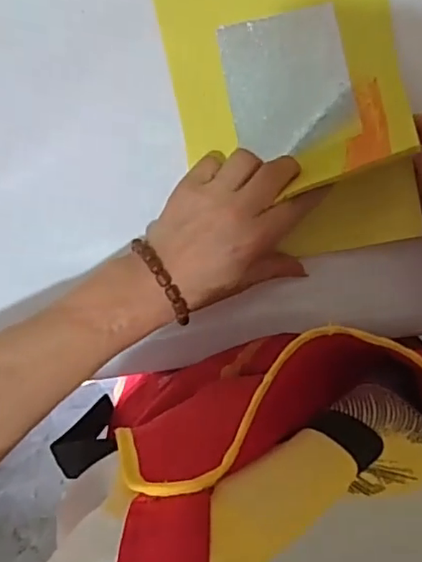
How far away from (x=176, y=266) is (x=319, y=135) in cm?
14.4

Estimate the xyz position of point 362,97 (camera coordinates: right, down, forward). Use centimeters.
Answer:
(10.9, -13.3, 39.7)

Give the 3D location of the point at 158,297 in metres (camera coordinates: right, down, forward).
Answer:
(-0.032, 0.009, 0.349)

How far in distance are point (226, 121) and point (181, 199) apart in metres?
0.084

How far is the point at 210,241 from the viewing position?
0.350 m

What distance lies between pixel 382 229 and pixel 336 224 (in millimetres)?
33

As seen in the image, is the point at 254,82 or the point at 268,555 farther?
the point at 254,82

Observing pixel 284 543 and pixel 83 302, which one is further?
pixel 83 302

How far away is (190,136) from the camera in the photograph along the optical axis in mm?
407

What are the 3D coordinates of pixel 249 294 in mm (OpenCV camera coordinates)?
(29, 10, 426)

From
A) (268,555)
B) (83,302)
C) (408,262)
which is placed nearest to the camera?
(268,555)

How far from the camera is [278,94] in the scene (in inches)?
16.04

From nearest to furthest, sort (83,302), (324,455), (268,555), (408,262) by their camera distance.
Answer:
(268,555)
(324,455)
(83,302)
(408,262)

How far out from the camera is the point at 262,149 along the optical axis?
1.324 feet

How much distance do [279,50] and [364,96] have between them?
0.071 metres

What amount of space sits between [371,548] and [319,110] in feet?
1.032

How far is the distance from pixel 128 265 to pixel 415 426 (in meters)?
0.213

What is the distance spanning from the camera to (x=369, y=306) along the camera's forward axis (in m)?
0.407

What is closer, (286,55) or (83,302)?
(83,302)

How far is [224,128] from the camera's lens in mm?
405

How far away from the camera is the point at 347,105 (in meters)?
0.399

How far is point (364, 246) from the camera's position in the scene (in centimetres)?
40.5

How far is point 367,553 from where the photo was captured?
0.161 metres
